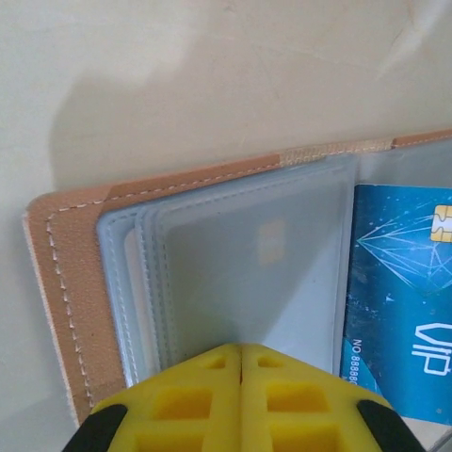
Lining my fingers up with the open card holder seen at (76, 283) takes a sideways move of 3 centimetres to the left.
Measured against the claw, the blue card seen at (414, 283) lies right.
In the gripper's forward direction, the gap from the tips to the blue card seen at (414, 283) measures 2 centimetres.
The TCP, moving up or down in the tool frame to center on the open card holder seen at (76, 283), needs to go 3 centimetres up.
